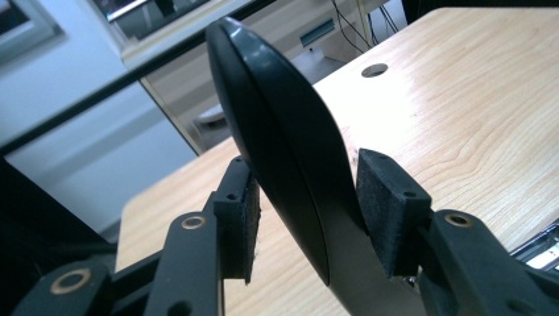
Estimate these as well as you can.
The difference in camera distance, the spot at pixel (x=24, y=207) minus the spot at pixel (x=513, y=96), is 72.3cm.
The difference in camera distance, the spot at pixel (x=117, y=29) minus the spot at pixel (x=265, y=232), is 126.0cm.
The difference in camera distance, the spot at pixel (x=70, y=34) minus the spot at pixel (x=510, y=28), is 64.1cm.
Between the spot at pixel (x=513, y=96) and the spot at pixel (x=117, y=29), the distance is 187.4cm.
The distance from the camera to the spot at pixel (x=112, y=124) is 130.7cm.
Between the spot at pixel (x=510, y=28) and the spot at pixel (x=24, y=207), the distance is 153.8cm.
